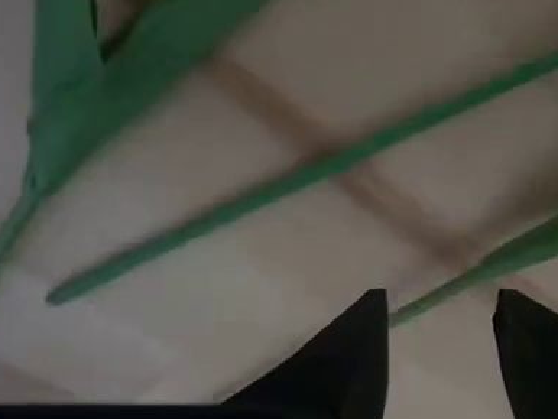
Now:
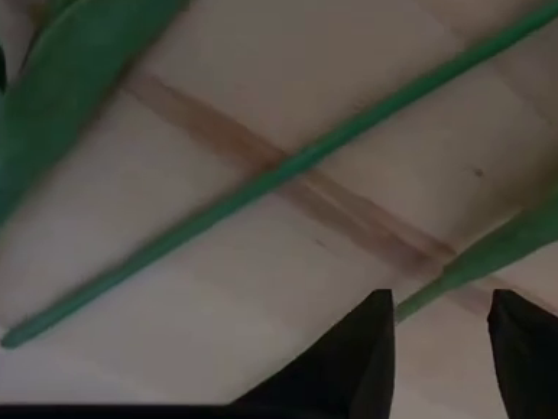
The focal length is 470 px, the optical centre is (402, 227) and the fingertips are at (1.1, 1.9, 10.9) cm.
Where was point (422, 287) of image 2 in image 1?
[448, 280]
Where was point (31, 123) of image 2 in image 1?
[122, 88]
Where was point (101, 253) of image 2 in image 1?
[154, 220]
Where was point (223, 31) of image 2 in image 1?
[304, 25]
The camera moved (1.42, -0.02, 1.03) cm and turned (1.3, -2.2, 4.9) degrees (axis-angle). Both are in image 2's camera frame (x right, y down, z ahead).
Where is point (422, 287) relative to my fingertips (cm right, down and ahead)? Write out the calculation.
Match in image 1: (448, 280)
Lens distortion: small
Without the rotation = (448, 280) rotated by (-1.3, 2.2, -4.9) degrees = (471, 286)
Shift in x = 471 - 422 = 49 px
Pixels from centre = 471 - 402 = 69 px
Depth = (focal length * move right - pixels from centre * move ahead) / shift = (470 * 1.42 - 69 * 1.03) / 49 = (667.4 - 71.07) / 49 = 596.33 / 49 = 12.2 cm
Right of the camera = (x - centre x) * depth / focal length = (422 - 402) * 12.2 / 470 = 0.5 cm
Down from the camera = (y - centre y) * depth / focal length = (287 - 227) * 12.2 / 470 = 1.6 cm
Offset = (right, down, depth) - fingertips = (0.5, 1.6, 12.2) - (1.1, 1.9, 10.9) = (-0.6, -0.3, 1.3) cm
Between the fingers? maybe
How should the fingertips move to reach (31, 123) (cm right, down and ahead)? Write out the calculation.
Match in image 1: (122, 88)
Lens distortion: small
Without the rotation = (122, 88) rotated by (-1.3, 2.2, -4.9) degrees = (137, 125)
Shift in x = 137 - 31 = 106 px
Pixels from centre = 137 - 402 = -265 px
Depth = (focal length * move right - pixels from centre * move ahead) / shift = (470 * 1.42 - (-265) * 1.03) / 106 = (667.4 - (-272.95)) / 106 = 940.35 / 106 = 8.9 cm
Right of the camera = (x - centre x) * depth / focal length = (31 - 402) * 8.9 / 470 = -7.0 cm
Down from the camera = (y - centre y) * depth / focal length = (123 - 227) * 8.9 / 470 = -2.0 cm
Offset = (right, down, depth) - fingertips = (-7.0, -2.0, 8.9) - (1.1, 1.9, 10.9) = (-8.1, -3.9, -2.0) cm
Between the fingers? no
